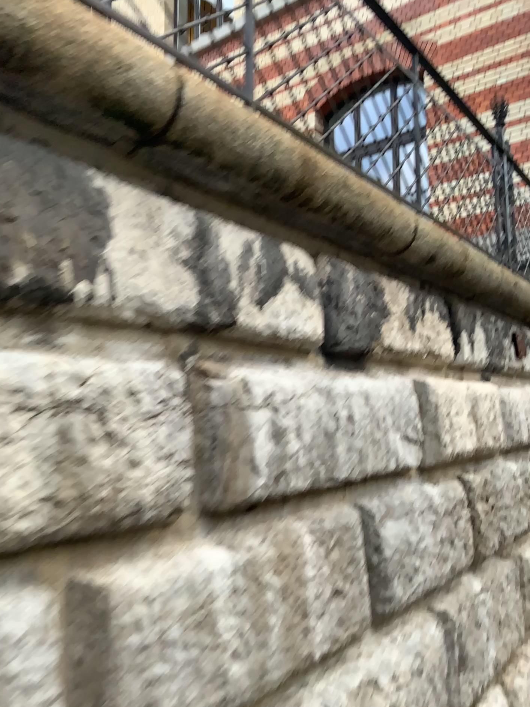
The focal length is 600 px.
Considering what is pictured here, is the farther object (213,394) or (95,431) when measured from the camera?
(213,394)

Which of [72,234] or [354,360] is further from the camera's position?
[354,360]

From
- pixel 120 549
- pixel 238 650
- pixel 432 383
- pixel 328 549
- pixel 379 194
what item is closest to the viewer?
pixel 120 549

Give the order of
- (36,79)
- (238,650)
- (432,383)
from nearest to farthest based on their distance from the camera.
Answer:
(36,79), (238,650), (432,383)

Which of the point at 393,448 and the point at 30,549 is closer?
the point at 30,549

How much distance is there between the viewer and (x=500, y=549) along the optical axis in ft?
9.42

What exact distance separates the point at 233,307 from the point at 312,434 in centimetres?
44

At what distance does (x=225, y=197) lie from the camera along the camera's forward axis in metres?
1.70

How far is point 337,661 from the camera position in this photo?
173 cm

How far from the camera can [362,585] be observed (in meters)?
1.83

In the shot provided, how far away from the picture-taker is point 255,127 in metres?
1.54

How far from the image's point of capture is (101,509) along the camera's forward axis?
44.1 inches

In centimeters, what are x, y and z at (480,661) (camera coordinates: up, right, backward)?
(-130, 91, -253)

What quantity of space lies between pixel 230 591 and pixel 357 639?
65cm

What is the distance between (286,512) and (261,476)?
213mm

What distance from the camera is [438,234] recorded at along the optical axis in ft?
8.63

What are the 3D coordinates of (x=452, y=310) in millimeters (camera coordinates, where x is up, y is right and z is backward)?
(220, 952, -3027)

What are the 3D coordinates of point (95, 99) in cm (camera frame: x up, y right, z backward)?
(52, -34, -120)

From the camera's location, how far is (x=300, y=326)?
1.80 m

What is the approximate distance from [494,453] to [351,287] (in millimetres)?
1385

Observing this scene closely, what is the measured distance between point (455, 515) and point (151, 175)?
71.7 inches

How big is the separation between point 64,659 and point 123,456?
363mm

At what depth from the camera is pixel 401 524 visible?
210 cm
